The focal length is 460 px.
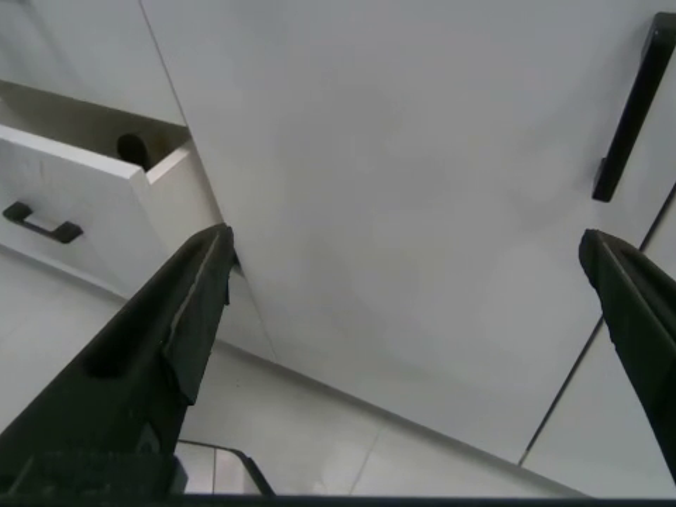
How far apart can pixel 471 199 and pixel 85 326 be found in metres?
0.909

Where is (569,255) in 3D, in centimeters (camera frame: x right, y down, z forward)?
(17.9, 0.2, 34.4)

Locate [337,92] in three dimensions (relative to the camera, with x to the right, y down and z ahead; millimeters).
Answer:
(0, -118, 339)

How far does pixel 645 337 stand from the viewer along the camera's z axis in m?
0.091

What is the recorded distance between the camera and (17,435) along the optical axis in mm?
69

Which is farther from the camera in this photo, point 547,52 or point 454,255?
point 454,255

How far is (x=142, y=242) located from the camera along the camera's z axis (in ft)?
1.740

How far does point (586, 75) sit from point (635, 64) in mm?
25

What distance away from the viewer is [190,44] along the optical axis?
0.374m

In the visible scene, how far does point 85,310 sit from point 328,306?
2.269ft

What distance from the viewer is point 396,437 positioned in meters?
0.765

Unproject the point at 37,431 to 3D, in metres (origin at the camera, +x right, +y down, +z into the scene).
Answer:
(-0.043, 0.025, 0.069)

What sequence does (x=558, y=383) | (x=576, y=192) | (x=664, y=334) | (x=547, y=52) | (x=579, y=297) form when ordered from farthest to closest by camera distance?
(x=558, y=383)
(x=579, y=297)
(x=576, y=192)
(x=547, y=52)
(x=664, y=334)

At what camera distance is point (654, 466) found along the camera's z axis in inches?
18.72

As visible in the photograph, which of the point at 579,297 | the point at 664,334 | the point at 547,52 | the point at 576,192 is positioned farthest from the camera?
the point at 579,297

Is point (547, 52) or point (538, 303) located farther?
point (538, 303)

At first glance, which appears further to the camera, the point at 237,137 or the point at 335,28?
the point at 237,137

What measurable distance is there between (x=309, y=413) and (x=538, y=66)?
69.6 centimetres

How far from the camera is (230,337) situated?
776 mm

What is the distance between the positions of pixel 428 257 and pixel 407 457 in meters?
0.463

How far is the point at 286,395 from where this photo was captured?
0.840 m

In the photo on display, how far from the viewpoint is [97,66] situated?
0.451m

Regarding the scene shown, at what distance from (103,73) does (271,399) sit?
589 mm
